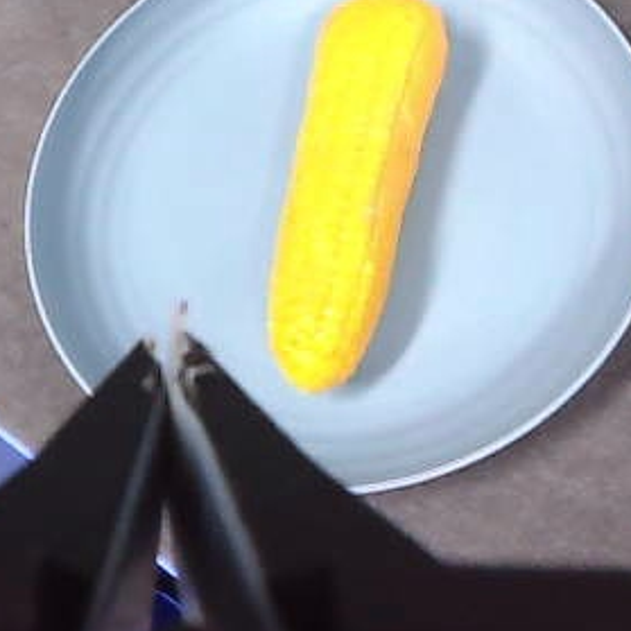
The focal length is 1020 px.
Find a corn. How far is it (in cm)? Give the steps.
Pixel: (381, 57)
Edge pixels: (293, 177), (406, 201)
Apparent size = sqrt((406 - 293)^2 + (201 - 177)^2) = 116 px
Actual size: about 3.5 cm
Depth = focal length * actual size / apparent size = 1020 * 3.5 / 116 = 30.8 cm
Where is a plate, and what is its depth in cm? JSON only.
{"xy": [163, 157], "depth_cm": 36.3}
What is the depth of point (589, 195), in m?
0.307
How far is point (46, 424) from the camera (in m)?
0.333
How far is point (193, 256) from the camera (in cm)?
34.0
